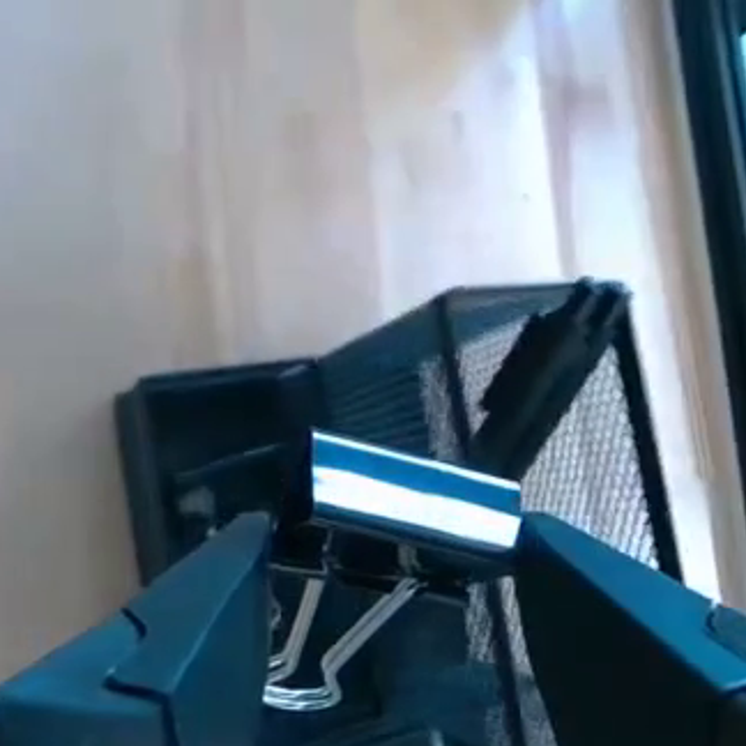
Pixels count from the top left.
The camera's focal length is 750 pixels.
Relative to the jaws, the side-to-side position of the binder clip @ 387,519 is 0.4 cm to the left.
